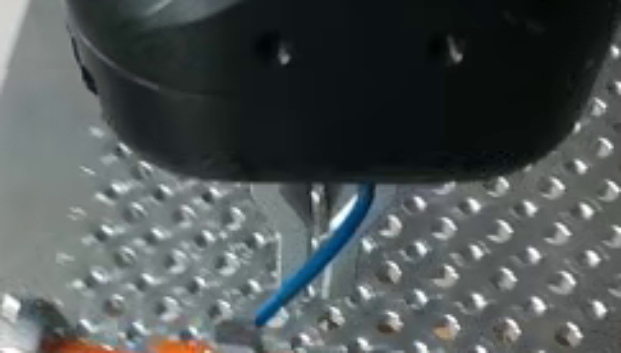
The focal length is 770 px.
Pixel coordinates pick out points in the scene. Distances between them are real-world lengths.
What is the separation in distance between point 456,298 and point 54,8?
0.231 m

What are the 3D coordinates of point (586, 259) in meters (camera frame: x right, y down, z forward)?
(0.100, 0.031, 0.290)

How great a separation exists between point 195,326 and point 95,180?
7.9 cm

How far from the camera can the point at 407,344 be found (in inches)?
10.63

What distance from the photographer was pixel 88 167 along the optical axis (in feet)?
1.040

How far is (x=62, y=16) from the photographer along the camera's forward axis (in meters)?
0.367

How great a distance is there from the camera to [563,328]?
0.897 feet

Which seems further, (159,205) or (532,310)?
(159,205)

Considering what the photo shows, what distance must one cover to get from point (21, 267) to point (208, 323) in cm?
7.8

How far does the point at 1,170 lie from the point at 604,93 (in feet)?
0.820

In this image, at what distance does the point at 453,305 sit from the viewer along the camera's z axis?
0.278 metres

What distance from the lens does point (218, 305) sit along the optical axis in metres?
0.279

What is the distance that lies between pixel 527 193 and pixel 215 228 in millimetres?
120

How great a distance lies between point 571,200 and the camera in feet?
0.987

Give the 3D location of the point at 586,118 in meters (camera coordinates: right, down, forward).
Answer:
(0.110, -0.022, 0.322)

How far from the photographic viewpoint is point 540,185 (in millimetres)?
306

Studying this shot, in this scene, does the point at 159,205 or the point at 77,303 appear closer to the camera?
the point at 77,303

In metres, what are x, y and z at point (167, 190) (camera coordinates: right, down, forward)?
(-0.058, 0.006, 0.310)

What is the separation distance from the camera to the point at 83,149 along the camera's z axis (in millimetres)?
322

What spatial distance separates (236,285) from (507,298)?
0.097 m
